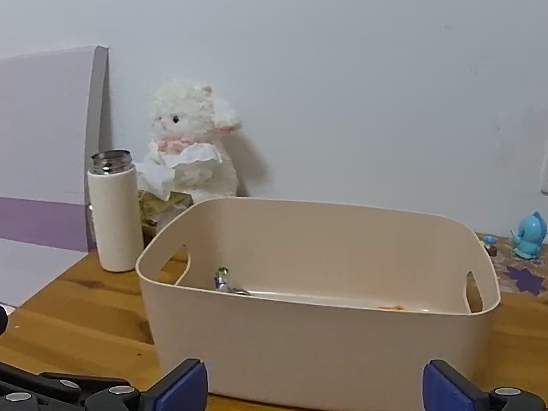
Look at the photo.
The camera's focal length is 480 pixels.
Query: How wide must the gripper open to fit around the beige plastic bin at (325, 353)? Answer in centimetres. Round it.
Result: That'd be about 27 centimetres.
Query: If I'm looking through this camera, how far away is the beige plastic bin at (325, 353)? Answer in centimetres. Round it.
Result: It's about 35 centimetres away.
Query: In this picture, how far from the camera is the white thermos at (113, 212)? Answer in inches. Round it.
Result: Depth: 22 inches.
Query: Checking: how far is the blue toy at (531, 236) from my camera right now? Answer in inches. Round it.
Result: It's 27 inches away.
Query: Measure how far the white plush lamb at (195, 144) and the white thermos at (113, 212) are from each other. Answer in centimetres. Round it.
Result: Roughly 20 centimetres in a straight line.
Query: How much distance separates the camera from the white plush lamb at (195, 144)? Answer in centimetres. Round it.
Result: Around 70 centimetres.
